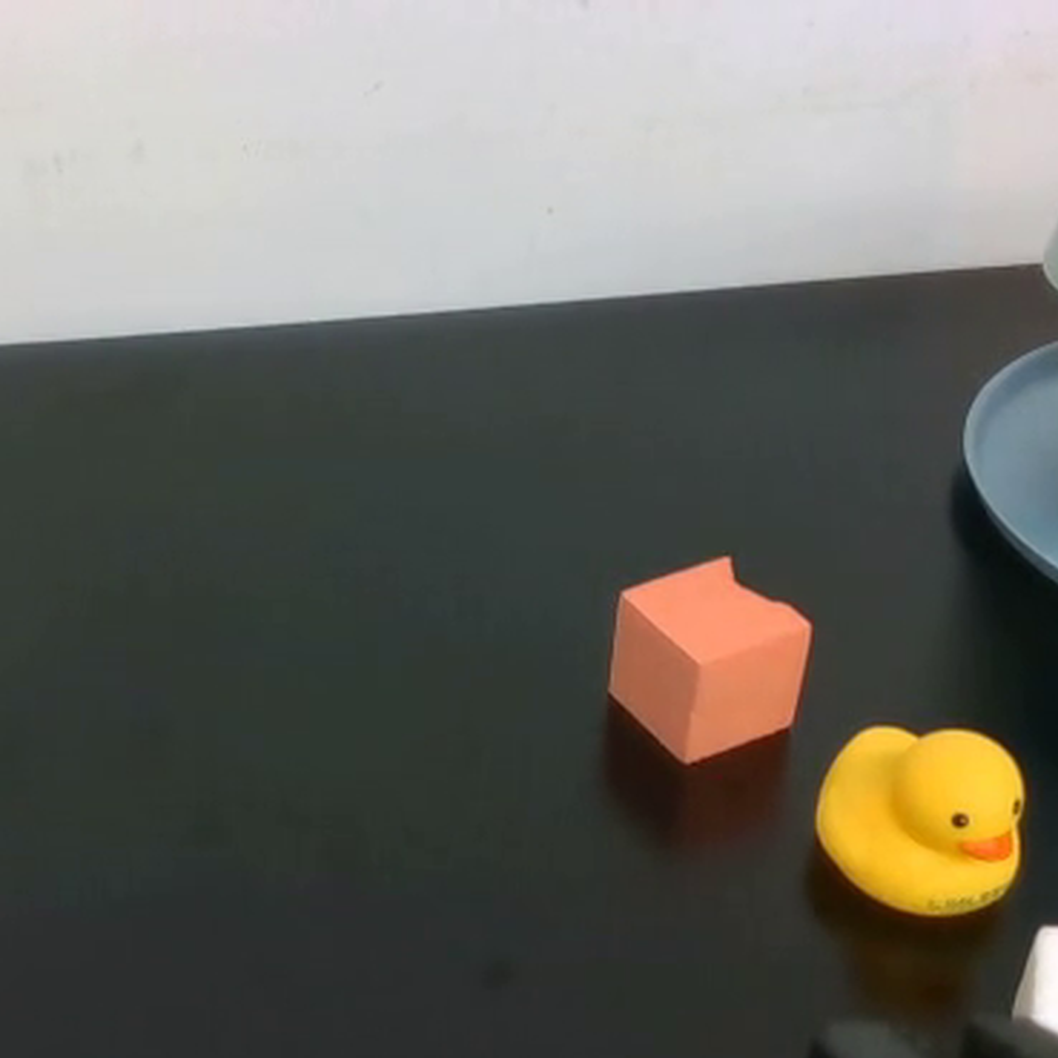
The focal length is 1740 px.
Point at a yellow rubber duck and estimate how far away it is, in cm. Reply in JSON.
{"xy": [916, 809], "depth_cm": 45.3}
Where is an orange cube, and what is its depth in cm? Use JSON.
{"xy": [706, 672], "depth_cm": 48.7}
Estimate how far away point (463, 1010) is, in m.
0.43
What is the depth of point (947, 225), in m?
0.70
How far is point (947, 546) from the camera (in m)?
0.57
